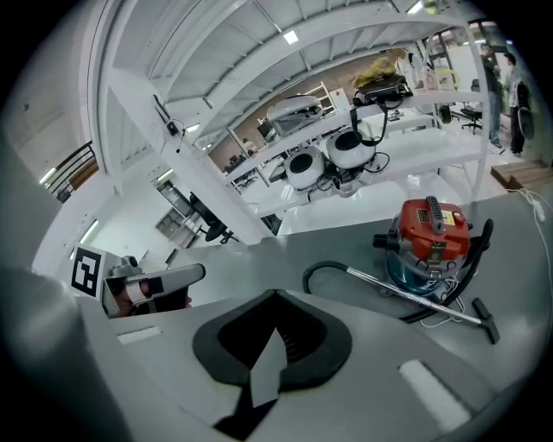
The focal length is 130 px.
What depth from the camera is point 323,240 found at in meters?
0.97

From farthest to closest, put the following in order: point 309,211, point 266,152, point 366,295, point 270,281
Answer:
1. point 309,211
2. point 270,281
3. point 266,152
4. point 366,295

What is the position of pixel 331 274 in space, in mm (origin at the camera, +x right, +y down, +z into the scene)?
(342, 325, 756)

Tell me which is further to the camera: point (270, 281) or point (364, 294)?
point (270, 281)

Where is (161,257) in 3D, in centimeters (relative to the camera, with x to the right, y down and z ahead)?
(-314.5, 93.4, 280.0)

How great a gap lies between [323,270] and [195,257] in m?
2.27

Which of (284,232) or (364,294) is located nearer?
(364,294)

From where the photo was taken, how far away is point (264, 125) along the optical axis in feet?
15.55

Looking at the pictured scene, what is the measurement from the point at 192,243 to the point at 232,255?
111.98 inches

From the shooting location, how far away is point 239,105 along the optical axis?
2.673ft

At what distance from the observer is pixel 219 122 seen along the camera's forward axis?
85.1 centimetres

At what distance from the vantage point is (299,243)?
1083 millimetres

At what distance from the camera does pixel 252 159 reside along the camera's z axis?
2.704 feet

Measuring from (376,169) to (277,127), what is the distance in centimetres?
71.4

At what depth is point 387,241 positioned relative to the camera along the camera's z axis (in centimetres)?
36.1

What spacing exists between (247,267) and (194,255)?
5.426 feet

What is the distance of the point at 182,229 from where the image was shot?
346.1cm

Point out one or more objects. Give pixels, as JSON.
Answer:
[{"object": "vacuum cleaner", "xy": [429, 237]}]
